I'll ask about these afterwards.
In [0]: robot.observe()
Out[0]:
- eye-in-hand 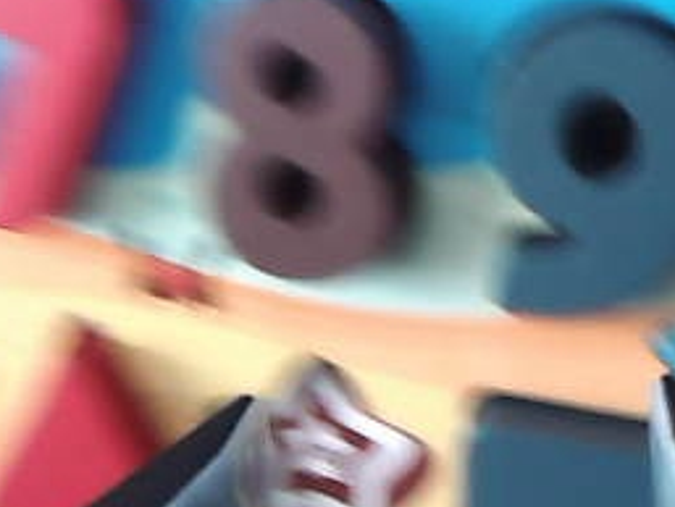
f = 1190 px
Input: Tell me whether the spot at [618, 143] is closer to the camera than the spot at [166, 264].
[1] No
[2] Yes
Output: [2] Yes
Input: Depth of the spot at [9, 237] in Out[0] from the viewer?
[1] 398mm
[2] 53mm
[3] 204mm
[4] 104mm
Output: [3] 204mm
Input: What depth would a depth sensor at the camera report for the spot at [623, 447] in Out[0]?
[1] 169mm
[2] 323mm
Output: [1] 169mm
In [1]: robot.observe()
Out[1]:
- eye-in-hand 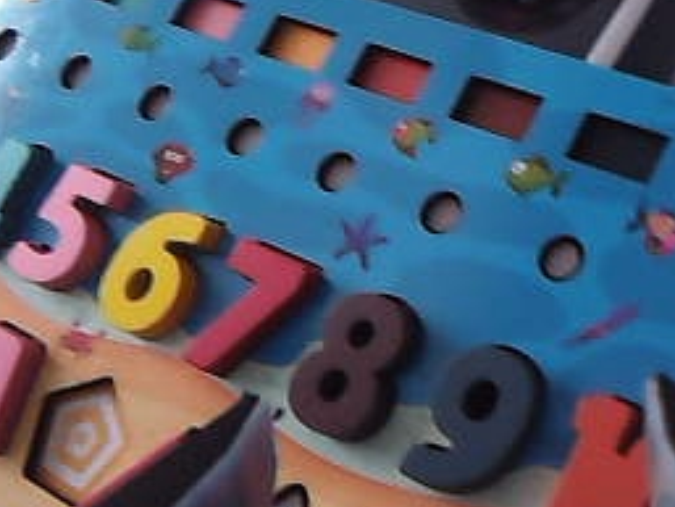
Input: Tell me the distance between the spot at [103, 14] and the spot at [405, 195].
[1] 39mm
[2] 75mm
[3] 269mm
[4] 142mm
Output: [4] 142mm
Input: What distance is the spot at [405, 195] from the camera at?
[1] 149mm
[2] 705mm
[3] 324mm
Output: [3] 324mm
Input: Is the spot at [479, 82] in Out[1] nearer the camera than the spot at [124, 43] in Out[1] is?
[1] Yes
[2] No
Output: [1] Yes
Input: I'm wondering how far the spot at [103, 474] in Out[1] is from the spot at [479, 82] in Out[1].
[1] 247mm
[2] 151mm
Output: [2] 151mm
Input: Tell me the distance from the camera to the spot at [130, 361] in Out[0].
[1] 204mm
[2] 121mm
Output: [1] 204mm
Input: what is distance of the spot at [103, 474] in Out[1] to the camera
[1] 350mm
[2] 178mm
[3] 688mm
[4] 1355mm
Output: [1] 350mm
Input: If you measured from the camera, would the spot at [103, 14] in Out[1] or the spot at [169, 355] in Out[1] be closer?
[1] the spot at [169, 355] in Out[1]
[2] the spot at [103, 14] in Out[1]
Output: [1] the spot at [169, 355] in Out[1]
